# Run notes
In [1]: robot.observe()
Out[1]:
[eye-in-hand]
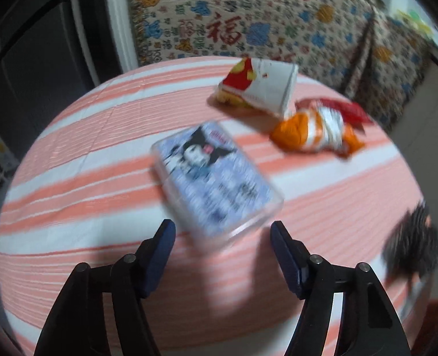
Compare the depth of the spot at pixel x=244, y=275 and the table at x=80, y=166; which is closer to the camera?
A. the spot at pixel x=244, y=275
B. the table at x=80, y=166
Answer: A
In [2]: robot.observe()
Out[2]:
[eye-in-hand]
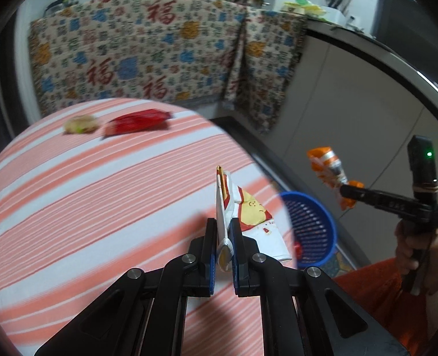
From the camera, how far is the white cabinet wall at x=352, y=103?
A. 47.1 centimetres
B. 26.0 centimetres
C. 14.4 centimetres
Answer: A
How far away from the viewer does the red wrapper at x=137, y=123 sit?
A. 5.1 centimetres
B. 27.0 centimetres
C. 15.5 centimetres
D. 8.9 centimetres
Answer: B
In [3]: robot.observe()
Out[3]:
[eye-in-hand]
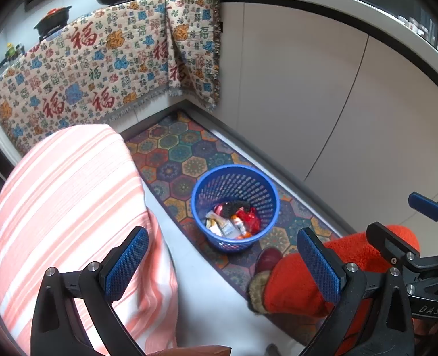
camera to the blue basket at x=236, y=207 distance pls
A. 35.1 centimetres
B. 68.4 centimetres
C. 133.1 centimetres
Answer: B
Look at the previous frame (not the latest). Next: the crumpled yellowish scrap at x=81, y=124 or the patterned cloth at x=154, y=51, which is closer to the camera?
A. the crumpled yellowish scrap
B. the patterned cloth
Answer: A
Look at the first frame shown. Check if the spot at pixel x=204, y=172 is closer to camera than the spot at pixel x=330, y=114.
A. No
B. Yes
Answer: B
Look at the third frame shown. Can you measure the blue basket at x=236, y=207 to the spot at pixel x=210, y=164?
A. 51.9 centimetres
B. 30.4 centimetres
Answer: B
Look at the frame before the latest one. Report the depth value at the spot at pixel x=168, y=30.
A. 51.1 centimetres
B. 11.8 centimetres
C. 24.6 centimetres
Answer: A
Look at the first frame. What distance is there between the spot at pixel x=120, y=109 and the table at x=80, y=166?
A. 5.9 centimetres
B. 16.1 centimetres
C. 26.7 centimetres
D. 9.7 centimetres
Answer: D
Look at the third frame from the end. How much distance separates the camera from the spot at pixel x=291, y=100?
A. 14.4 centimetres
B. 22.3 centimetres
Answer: B
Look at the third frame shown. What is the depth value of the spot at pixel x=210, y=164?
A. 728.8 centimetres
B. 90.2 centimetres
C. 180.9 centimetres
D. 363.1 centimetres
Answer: B
